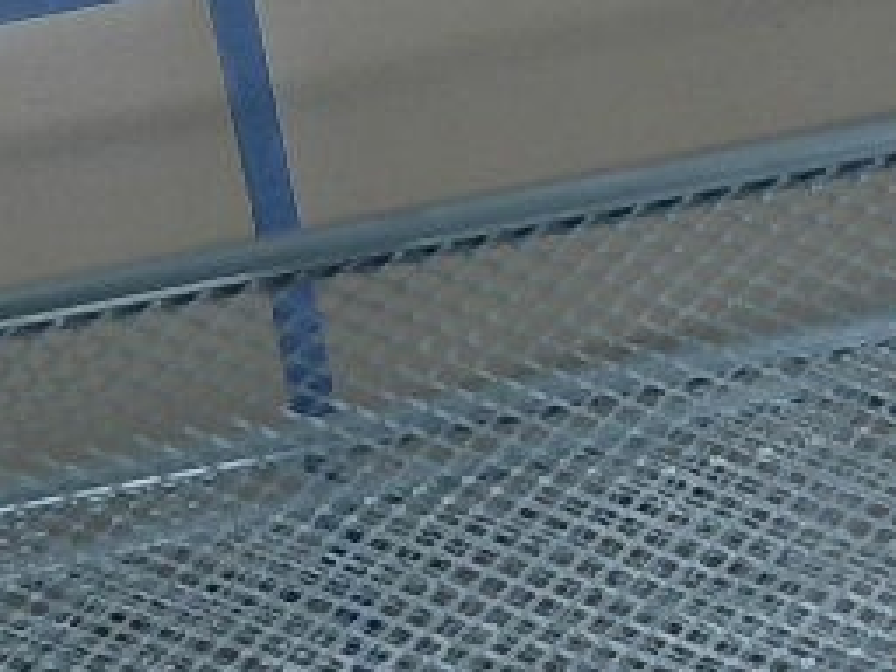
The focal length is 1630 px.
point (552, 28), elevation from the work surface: 0.0 cm
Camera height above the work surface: 35.6 cm
